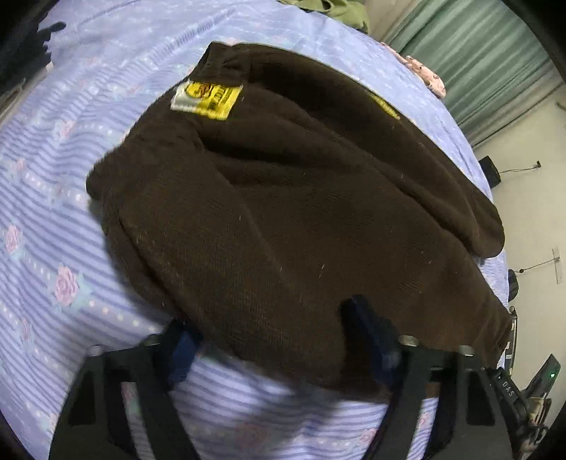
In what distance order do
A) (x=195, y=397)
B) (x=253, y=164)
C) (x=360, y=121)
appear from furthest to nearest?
(x=360, y=121) → (x=253, y=164) → (x=195, y=397)

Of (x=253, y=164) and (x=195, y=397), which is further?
(x=253, y=164)

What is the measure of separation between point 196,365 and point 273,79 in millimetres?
181

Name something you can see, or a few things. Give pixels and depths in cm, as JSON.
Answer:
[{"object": "yellow label", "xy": [207, 99], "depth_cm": 10.4}]

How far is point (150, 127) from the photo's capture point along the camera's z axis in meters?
0.092

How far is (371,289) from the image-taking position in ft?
0.356

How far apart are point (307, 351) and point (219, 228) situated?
60mm

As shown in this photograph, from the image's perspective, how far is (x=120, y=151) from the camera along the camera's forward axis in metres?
0.083

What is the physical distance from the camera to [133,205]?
0.244 feet

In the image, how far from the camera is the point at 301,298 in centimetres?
9.0

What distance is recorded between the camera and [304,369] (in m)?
0.078

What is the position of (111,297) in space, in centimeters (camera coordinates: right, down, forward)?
(-7.1, 2.4, 6.8)

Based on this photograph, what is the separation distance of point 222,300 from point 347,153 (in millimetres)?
114

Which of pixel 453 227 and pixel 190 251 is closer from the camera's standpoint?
pixel 190 251

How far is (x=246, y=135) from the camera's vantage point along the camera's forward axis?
107 mm

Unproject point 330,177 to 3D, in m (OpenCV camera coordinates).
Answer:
(0.029, -0.037, 0.122)

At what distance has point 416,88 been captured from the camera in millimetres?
357
